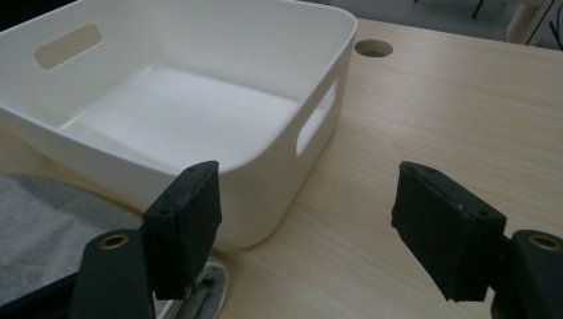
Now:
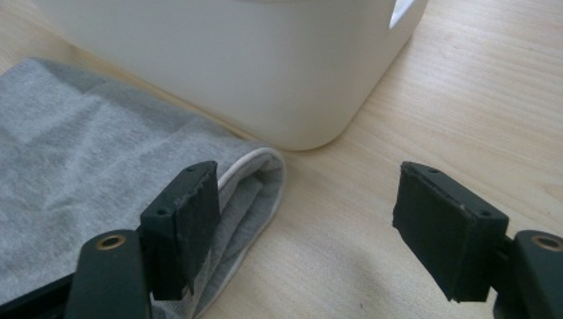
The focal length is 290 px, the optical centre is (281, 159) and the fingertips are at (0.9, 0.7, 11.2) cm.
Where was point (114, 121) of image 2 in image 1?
[85, 239]
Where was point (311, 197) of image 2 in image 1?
[252, 287]
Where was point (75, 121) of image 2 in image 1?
[49, 240]
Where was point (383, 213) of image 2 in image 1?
[310, 297]
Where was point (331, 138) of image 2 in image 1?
[266, 235]
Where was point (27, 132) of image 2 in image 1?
[5, 253]
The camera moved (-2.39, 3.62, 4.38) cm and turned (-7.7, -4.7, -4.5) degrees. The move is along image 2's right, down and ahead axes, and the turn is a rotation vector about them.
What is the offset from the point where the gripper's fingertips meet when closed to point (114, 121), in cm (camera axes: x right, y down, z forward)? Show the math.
In image 1: (85, 239)
Lens distortion: small
With the camera's turn undone = (85, 239) rotated by (7.7, 4.7, 4.5) degrees = (118, 182)
Shift in y = 182 − 121 = 61 px
Pixels from centre = 182 − 159 = 23 px
Depth = (focal length × move down − pixels from centre × move ahead) ÷ shift = (290 × 3.62 − 23 × 4.38) ÷ 61 = (1049.8 − 100.74) ÷ 61 = 949.06 ÷ 61 = 15.6 cm
Right of the camera = (x − centre x) × depth ÷ focal length = (114 − 281) × 15.6 ÷ 290 = -9.0 cm
Down from the camera = (y − centre y) × depth ÷ focal length = (121 − 159) × 15.6 ÷ 290 = -2.0 cm
From the fingertips = (right, down, depth) − fingertips = (-9.0, -2.0, 15.6) − (0.9, 0.7, 11.2) = (-9.9, -2.7, 4.4) cm
Between the fingers? no
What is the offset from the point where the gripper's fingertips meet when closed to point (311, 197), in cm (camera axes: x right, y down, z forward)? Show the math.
In image 1: (252, 287)
Lens distortion: small
With the camera's turn undone = (252, 287) rotated by (7.7, 4.7, 4.5) degrees = (269, 241)
Shift in y = 241 − 197 = 44 px
Pixels from centre = 241 − 159 = 82 px
Depth = (focal length × move down − pixels from centre × move ahead) ÷ shift = (290 × 3.62 − 82 × 4.38) ÷ 44 = (1049.8 − 359.16) ÷ 44 = 690.64 ÷ 44 = 15.7 cm
Right of the camera = (x − centre x) × depth ÷ focal length = (311 − 281) × 15.7 ÷ 290 = 1.6 cm
Down from the camera = (y − centre y) × depth ÷ focal length = (197 − 159) × 15.7 ÷ 290 = 2.1 cm
From the fingertips = (right, down, depth) − fingertips = (1.6, 2.1, 15.7) − (0.9, 0.7, 11.2) = (0.7, 1.4, 4.5) cm
Between the fingers? no
